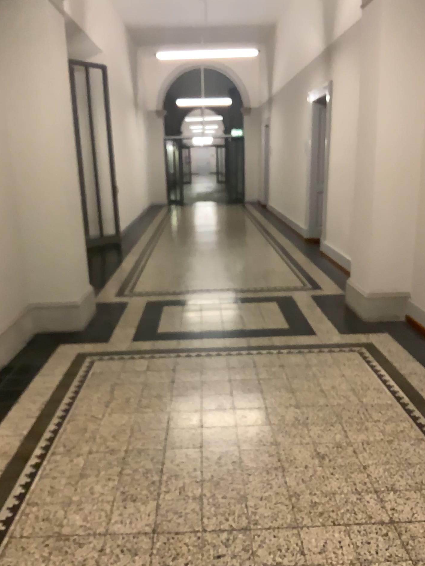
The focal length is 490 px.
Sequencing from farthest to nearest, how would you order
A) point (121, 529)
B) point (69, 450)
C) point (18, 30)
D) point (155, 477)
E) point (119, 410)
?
point (18, 30)
point (119, 410)
point (69, 450)
point (155, 477)
point (121, 529)

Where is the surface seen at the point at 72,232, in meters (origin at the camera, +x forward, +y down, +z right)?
(4.48, -0.47, -1.30)

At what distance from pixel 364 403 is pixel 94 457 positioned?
5.39ft

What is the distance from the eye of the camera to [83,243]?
15.3 feet

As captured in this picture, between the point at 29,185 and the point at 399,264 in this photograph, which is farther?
the point at 399,264

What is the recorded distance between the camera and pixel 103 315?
4850 mm

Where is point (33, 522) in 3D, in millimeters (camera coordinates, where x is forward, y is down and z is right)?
(2121, 1039, -775)

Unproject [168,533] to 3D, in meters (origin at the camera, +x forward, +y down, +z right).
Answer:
(2.04, 1.05, -0.18)

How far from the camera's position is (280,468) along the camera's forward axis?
2.43 m

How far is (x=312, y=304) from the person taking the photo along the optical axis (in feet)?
16.3

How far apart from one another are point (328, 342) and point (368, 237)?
1.16 m

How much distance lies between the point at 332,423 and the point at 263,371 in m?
0.81

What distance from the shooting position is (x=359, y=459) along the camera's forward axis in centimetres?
248

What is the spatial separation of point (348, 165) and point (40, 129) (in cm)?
294

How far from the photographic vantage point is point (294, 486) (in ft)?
7.54

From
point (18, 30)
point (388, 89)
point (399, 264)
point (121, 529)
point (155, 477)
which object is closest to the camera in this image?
point (121, 529)

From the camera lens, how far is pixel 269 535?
2.02m

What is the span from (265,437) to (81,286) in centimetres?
263

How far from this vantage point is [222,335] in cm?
426

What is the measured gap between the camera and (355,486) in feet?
7.50

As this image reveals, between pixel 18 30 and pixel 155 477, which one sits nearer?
pixel 155 477

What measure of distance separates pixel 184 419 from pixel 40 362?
1.45 m
